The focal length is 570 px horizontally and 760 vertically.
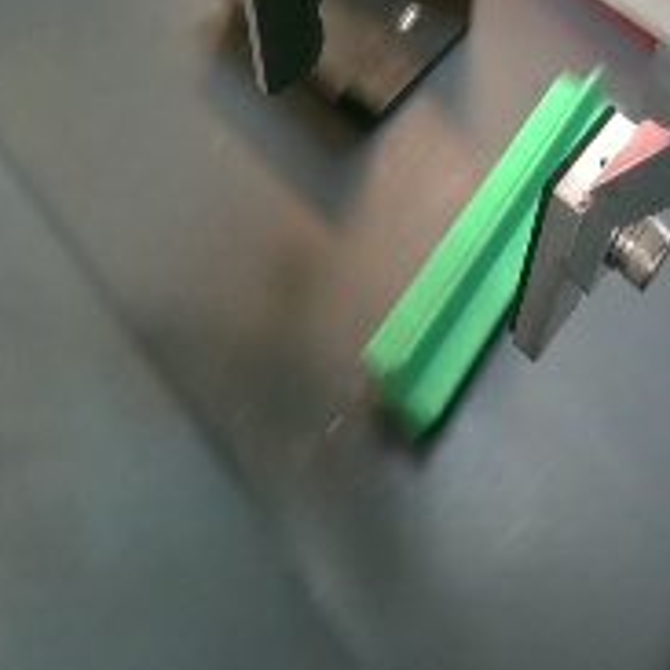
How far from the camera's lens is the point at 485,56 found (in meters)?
0.307

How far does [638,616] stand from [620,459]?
4.3cm

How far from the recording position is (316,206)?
27.6cm

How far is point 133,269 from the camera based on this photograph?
0.886ft

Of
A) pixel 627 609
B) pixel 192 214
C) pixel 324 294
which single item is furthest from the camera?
pixel 192 214

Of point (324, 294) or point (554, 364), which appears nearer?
point (554, 364)

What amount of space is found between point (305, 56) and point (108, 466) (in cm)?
11.9

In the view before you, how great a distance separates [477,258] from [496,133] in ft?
0.292

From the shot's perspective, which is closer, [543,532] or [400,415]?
[543,532]

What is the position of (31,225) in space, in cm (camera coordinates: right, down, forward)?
(-13.8, -3.8, 26.5)

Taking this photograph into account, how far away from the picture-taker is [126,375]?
0.749 feet

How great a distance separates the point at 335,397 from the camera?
0.237 meters

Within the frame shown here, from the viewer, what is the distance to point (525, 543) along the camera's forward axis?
8.21 inches

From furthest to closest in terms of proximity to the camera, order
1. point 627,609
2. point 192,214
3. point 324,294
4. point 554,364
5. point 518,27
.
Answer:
point 518,27
point 192,214
point 324,294
point 554,364
point 627,609

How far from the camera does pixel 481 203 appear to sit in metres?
0.241

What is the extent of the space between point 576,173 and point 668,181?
0.73 inches

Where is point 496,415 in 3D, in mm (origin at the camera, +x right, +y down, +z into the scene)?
(65, 24, 228)

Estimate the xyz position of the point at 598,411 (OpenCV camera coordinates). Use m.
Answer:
(0.106, 0.023, 0.225)

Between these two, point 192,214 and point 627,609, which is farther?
point 192,214

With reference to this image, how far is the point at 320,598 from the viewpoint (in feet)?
0.683

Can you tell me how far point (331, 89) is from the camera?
0.300 m

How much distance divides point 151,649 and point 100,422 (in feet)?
0.226

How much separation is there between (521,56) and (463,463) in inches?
7.21
